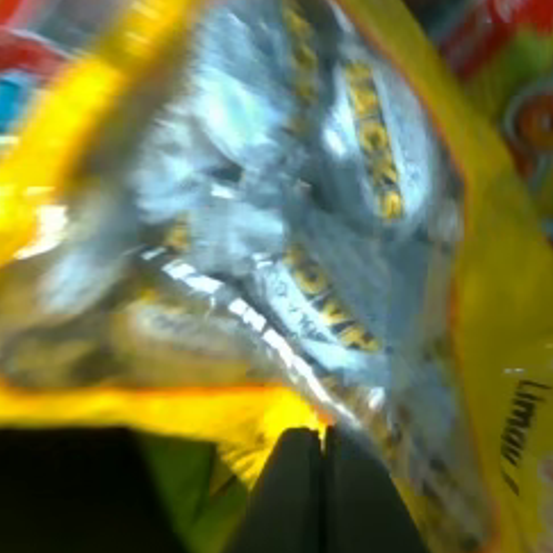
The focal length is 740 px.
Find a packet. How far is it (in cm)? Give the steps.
Position in the image: (224, 212)
Endpoints: (42, 100), (459, 439)
Apparent span = sqrt((459 - 42)**2 + (439 - 100)**2) = 537 px
True span ~ 7.7 cm
Depth = focal length * true span / apparent span = 740 * 7.7 / 537 = 10.6 cm
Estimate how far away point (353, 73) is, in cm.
10.2
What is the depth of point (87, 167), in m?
0.107
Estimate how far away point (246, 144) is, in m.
0.102
